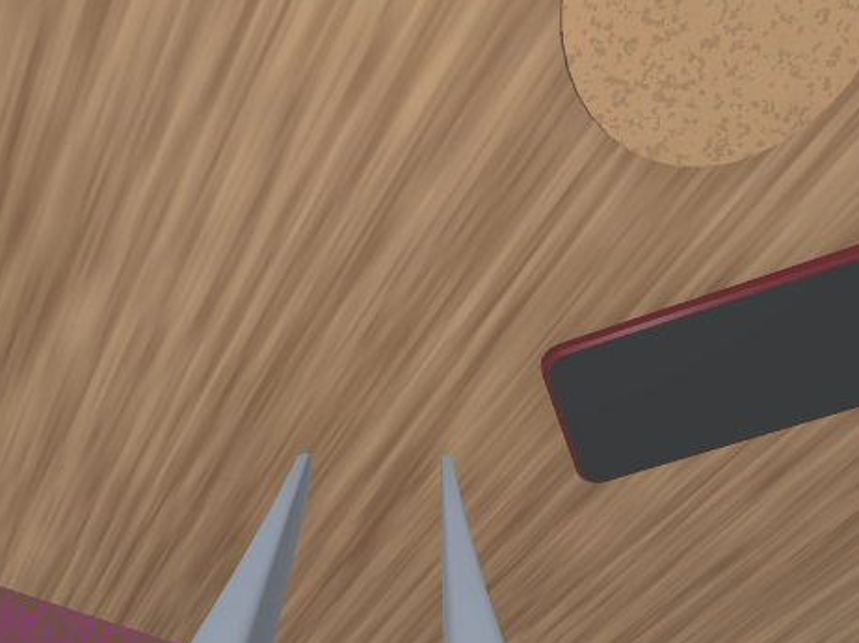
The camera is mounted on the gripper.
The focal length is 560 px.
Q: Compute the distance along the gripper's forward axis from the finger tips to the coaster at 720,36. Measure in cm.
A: About 9.1 cm.
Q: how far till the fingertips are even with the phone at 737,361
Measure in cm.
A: Estimated 8.8 cm.
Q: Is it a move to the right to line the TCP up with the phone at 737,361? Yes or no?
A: yes
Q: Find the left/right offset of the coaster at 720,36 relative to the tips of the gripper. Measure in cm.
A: 10.3 cm right to line up with the coaster at 720,36.
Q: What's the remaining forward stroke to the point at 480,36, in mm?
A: Roughly 94 mm ahead of the tips.
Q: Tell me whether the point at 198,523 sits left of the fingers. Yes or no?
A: yes
